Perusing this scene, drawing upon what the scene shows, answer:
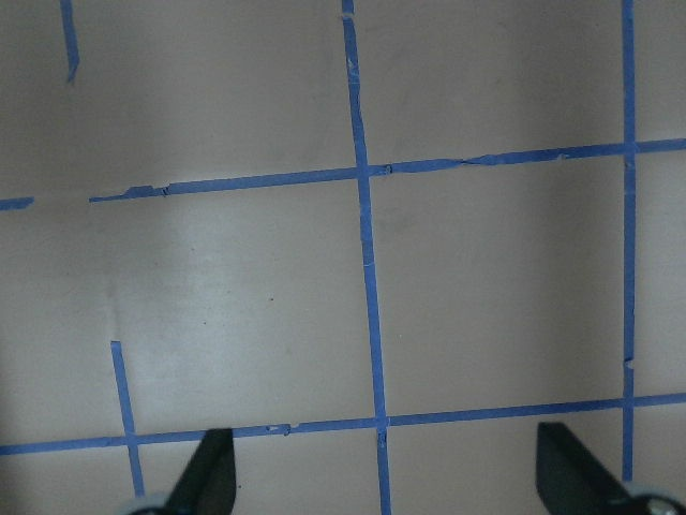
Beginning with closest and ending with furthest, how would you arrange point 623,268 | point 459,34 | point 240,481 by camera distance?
point 459,34
point 623,268
point 240,481

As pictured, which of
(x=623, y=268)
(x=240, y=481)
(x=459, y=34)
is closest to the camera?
(x=459, y=34)

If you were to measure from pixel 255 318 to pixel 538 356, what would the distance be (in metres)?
0.27

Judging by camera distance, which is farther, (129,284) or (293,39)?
(129,284)

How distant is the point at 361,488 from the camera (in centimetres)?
49.7

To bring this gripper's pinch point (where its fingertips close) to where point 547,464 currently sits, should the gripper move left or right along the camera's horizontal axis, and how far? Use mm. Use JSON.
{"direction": "right", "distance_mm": 44}

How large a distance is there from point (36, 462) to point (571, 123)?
0.61 metres

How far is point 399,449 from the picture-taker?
1.609ft

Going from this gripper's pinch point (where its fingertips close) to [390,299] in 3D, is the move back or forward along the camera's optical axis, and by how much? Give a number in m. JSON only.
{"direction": "forward", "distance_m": 0.307}

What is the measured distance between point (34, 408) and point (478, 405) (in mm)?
434

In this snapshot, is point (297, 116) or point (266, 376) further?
point (266, 376)

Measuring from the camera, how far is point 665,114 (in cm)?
43.8

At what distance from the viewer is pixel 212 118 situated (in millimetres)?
444

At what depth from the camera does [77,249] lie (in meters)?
0.46

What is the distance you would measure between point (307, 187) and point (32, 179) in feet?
0.82

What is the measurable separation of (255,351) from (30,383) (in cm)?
22.4

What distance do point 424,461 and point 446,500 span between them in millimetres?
48

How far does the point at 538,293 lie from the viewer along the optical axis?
0.46 metres

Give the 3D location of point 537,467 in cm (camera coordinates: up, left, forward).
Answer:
(-6.1, -5.6, 14.5)

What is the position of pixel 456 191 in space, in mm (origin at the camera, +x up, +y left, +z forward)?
(60, -100, 451)

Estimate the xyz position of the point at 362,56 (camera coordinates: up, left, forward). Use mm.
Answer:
(175, -15, 434)

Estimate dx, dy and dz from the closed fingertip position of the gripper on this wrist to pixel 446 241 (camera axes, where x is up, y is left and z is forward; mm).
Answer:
(72, -81, 298)

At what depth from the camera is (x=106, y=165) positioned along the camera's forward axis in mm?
452

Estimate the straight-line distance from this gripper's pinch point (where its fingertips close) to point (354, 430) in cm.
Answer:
34.6

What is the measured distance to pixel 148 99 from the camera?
442mm

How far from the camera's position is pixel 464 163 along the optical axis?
1.467ft
